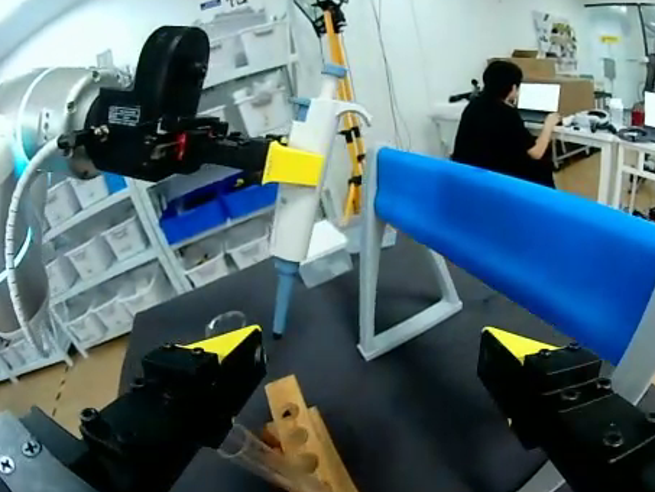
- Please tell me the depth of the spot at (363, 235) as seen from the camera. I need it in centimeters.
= 33.1
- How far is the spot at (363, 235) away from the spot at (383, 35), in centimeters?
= 254.4
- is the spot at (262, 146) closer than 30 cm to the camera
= yep
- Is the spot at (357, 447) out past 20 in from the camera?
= nope
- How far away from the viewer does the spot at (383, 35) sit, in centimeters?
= 211.7
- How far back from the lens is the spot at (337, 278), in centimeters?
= 58.8
